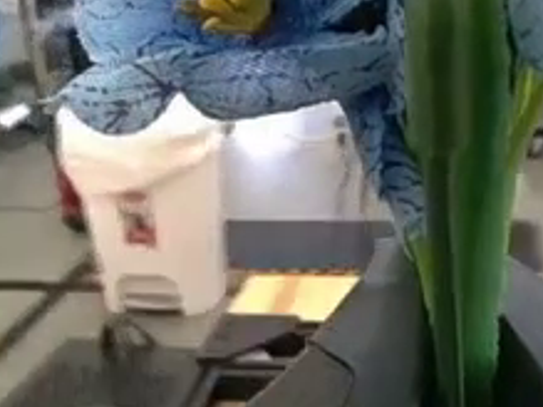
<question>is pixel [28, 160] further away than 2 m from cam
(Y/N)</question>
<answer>Y.</answer>
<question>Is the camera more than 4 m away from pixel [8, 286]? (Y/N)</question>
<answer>N.</answer>
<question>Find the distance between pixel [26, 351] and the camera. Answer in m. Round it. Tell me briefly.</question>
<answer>That's 2.4 m.</answer>
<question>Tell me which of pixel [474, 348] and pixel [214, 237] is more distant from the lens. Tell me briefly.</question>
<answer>Pixel [214, 237] is the farther one.</answer>
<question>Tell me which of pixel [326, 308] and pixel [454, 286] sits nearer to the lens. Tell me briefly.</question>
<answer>Closer: pixel [454, 286]</answer>
